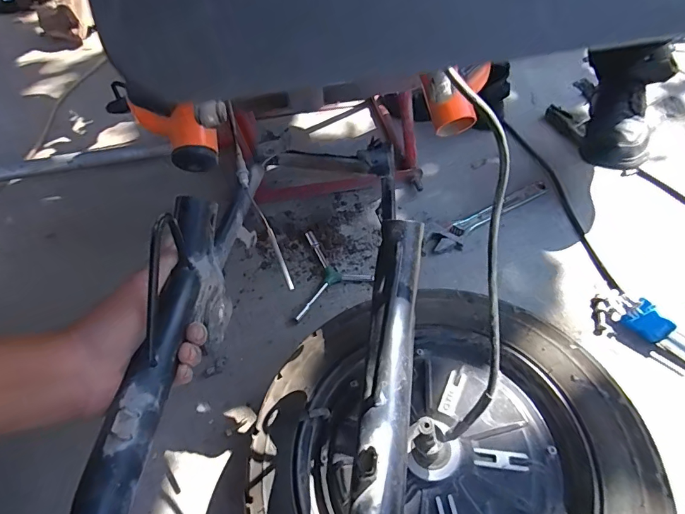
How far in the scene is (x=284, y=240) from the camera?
724mm

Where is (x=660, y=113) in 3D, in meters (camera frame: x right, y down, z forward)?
(0.703, -0.319, 0.954)

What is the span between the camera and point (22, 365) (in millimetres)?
274

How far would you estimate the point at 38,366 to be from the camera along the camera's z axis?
10.98 inches

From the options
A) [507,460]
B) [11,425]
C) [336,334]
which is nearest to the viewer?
[11,425]

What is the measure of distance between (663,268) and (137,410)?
0.788m

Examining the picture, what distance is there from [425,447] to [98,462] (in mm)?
247

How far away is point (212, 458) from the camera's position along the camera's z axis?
51.9 centimetres

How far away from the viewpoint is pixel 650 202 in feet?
2.594

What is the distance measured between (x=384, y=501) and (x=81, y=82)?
3.794 ft

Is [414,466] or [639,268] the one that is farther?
[639,268]

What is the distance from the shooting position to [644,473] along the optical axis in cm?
35.1

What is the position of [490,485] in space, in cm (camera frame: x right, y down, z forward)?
(12.7, 19.7, 36.5)

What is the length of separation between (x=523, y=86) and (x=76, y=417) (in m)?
1.083

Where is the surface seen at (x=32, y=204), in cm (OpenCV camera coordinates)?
(-57.8, -9.7, 76.1)

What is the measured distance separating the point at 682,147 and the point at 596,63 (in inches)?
13.15

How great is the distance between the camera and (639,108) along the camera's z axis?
2.335ft

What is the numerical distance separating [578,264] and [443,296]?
1.137ft

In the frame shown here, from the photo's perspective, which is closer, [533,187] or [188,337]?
[188,337]

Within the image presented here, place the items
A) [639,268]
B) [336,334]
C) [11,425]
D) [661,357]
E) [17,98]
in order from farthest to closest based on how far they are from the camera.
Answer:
[17,98] → [639,268] → [661,357] → [336,334] → [11,425]

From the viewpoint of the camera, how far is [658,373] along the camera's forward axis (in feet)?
1.950

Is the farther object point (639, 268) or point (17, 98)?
point (17, 98)

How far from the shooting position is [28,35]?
112.3 centimetres
